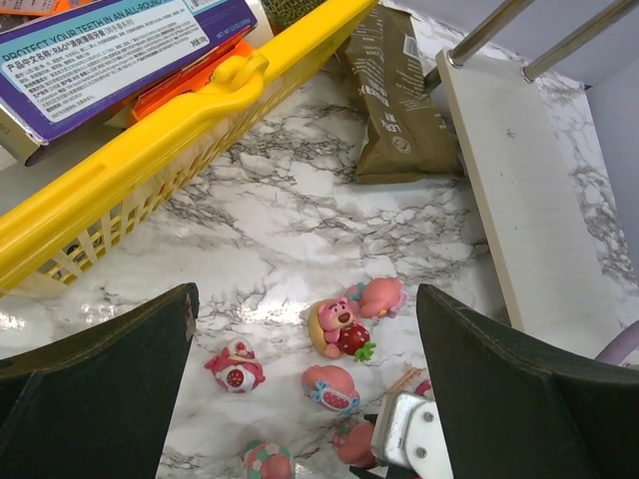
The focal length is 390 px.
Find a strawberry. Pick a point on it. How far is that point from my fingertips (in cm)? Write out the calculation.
Where the fingertips would meet: pixel (305, 293), depth ≈ 14.9 cm
Strawberry: pixel (353, 343), depth ≈ 37.0 cm
Ahead = object depth - fingertip depth = 37.0 - 14.9 = 22.1 cm
Right of the fingertips ≈ 3.6 cm
Down from the fingertips ≈ 7.5 cm
Straight-line distance = √(ahead² + right² + down²) = √(22.1² + 3.6² + 7.5²) = 23.6 cm
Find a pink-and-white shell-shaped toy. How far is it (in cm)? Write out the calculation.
Pixel: (236, 368)
Edges: (219, 383), (254, 355)
Size in the image = √((254 - 219)² + (383 - 355)²) = 45 px
Actual size ≈ 3.6 cm
Depth = focal length × actual size / size in the image = 390 × 3.6 / 45 = 31.2 cm
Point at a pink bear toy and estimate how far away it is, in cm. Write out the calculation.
Pixel: (380, 298)
Edges: (375, 279), (377, 318)
Size in the image = √((377 - 375)² + (318 - 279)²) = 39 px
Actual size ≈ 4.0 cm
Depth = focal length × actual size / size in the image = 390 × 4.0 / 39 = 40.0 cm
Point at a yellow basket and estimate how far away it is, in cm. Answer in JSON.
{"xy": [56, 235], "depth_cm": 12.8}
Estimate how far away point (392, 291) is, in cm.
40.2
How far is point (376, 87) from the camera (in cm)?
47.4
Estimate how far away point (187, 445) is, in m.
0.332
